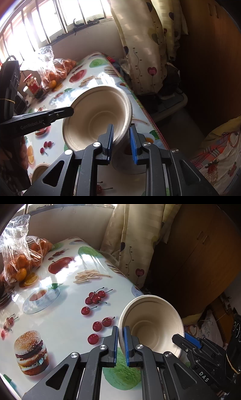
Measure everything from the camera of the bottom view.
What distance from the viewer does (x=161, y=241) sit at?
1.999ft

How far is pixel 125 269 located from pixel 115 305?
262 millimetres

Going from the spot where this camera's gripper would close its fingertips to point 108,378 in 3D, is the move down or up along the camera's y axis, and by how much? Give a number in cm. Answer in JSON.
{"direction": "down", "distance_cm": 8.9}

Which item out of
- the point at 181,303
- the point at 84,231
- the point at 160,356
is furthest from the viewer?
the point at 181,303

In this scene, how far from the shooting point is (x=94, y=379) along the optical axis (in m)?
0.044

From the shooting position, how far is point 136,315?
162mm

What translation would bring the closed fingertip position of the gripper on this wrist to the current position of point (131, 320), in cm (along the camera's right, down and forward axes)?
(2.2, -0.7, 3.0)

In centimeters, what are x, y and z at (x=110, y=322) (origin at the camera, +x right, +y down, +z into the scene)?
(-1.8, 3.4, 17.5)

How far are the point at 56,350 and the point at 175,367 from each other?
17.0cm

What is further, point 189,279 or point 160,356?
point 189,279

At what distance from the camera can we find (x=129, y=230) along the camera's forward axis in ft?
0.918

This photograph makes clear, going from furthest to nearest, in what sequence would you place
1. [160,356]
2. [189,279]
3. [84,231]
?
[189,279], [84,231], [160,356]

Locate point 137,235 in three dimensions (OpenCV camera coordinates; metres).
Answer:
(0.070, -0.281, 0.294)

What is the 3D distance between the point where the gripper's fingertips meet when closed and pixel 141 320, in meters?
0.060

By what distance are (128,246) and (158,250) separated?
20.72 inches

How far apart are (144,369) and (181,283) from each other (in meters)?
0.826

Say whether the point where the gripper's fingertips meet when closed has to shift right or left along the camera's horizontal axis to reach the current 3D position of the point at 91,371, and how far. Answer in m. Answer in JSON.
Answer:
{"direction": "left", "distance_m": 0.019}

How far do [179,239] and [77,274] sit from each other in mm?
801

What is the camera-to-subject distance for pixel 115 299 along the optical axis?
0.666 ft

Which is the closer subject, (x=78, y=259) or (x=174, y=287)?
(x=78, y=259)

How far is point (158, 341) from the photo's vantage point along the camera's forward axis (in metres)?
0.168

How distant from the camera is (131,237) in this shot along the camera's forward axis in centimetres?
30.4

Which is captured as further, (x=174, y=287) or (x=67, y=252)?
(x=174, y=287)

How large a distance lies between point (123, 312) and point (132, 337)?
0.043 m

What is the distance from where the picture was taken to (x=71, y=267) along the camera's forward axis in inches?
8.78

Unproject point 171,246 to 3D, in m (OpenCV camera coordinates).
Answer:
(0.437, -0.497, 0.574)

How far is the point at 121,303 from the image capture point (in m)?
0.202
